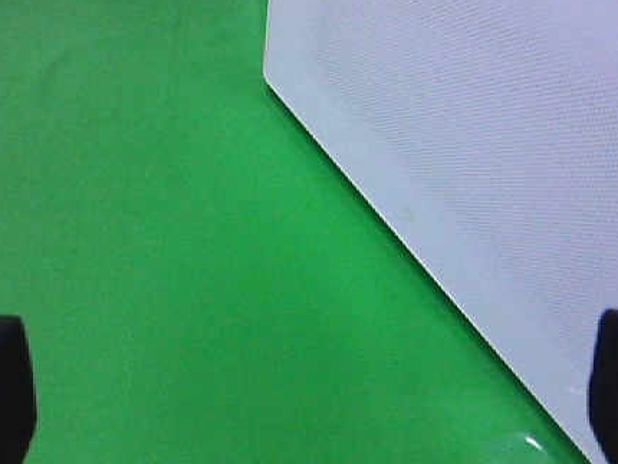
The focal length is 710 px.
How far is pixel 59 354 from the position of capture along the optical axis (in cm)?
39.0

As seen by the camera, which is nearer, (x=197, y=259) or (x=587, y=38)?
(x=587, y=38)

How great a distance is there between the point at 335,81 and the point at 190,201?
0.12 m

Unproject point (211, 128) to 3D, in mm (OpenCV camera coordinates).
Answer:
(-69, -74, 500)

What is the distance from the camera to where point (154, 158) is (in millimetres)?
480

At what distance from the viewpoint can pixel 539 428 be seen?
381 millimetres

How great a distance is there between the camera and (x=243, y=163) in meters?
0.48

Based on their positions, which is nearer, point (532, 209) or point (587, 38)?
point (587, 38)

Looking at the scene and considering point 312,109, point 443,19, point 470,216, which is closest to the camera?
point 443,19

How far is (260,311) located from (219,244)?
54mm

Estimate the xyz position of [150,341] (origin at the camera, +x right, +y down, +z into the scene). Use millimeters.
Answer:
(-87, 60, 397)

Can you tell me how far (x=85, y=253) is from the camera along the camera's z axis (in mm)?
430

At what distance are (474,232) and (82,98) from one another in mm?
303

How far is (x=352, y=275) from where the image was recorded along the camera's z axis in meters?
0.43

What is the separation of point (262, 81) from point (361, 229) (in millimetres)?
156

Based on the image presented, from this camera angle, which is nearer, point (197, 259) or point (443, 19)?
point (443, 19)

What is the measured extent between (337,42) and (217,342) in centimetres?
18.5

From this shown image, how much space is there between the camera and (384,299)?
1.387 ft

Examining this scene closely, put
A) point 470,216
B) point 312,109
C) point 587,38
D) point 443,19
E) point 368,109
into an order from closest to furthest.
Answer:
1. point 587,38
2. point 443,19
3. point 470,216
4. point 368,109
5. point 312,109

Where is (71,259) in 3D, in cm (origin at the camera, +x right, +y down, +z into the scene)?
(-14.1, 1.6, 42.7)

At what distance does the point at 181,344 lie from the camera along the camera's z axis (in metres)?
0.40

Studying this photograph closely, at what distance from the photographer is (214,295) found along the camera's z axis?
1.370ft

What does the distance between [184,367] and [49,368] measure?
0.231 feet
